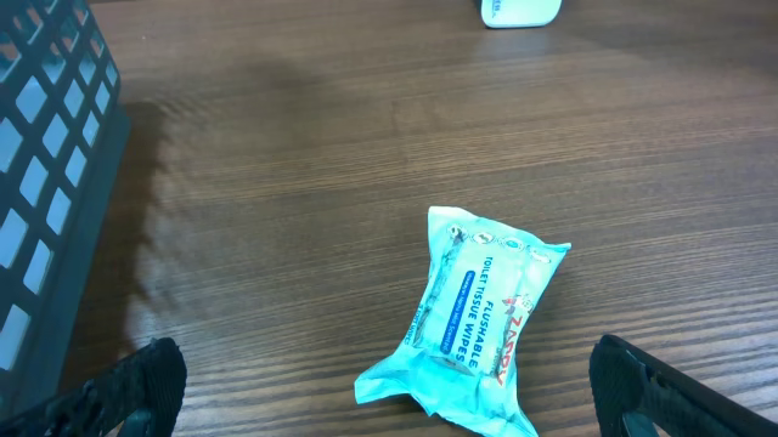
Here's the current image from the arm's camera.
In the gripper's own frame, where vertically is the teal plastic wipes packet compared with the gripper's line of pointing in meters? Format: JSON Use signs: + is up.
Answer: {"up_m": -0.060}
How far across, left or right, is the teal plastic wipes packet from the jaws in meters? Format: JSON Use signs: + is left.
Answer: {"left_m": -0.027}
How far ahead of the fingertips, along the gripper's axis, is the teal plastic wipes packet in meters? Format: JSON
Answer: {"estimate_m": 0.055}
